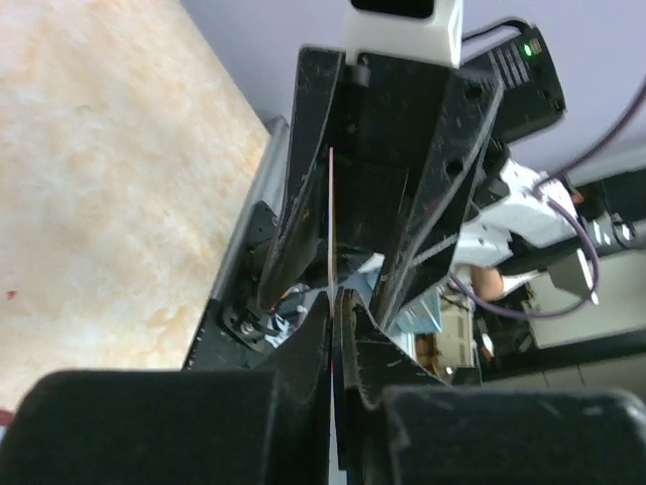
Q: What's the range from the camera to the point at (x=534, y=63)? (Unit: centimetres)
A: Depth: 24.3cm.
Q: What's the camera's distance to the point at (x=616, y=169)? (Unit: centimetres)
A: 71.8cm.
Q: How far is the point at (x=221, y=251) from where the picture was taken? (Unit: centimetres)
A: It's about 48.8cm away.
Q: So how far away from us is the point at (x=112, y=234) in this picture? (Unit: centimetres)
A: Roughly 36.6cm from the viewpoint.
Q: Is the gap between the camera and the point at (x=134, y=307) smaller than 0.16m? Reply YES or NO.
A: NO
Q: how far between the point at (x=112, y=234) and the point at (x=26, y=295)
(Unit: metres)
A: It comes to 0.087m.
